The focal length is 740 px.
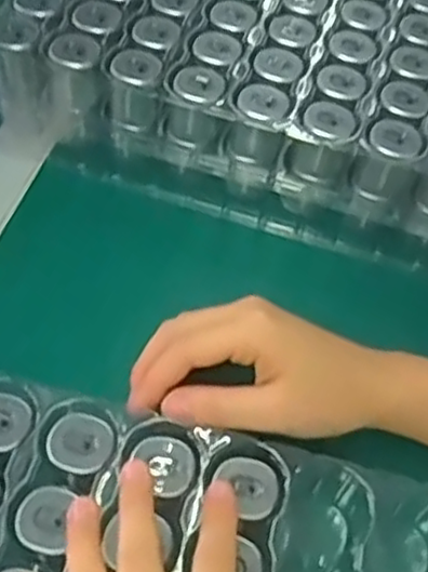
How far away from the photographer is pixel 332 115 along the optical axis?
427 mm

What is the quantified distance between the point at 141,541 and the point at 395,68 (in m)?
0.318

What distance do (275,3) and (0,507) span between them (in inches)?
13.75

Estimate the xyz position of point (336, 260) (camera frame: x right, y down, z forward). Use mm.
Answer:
(79, -17, 472)

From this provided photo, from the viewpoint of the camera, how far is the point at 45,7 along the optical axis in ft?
1.536

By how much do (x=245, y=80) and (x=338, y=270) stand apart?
0.446ft

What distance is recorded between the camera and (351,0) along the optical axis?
1.623 ft

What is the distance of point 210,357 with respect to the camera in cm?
35.7

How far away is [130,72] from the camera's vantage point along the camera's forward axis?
0.435 m

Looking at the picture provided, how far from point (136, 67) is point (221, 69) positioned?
0.167 ft

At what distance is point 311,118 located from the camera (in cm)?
42.3

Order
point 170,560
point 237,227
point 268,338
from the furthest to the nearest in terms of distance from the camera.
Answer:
1. point 237,227
2. point 268,338
3. point 170,560

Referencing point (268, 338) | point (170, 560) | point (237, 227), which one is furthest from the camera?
point (237, 227)

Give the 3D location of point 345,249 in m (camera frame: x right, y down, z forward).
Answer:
(0.083, -0.023, 0.465)

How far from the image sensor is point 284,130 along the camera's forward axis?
1.369 feet

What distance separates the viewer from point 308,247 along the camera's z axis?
0.470 metres

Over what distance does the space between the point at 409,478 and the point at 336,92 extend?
0.228m

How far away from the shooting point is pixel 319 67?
0.450 m

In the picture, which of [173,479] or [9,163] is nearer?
[173,479]

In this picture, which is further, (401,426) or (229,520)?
(401,426)

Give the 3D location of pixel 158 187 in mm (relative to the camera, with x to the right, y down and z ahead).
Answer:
(-36, -65, 483)

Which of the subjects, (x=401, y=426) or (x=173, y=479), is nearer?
(x=173, y=479)

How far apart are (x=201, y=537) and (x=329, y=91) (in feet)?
0.878
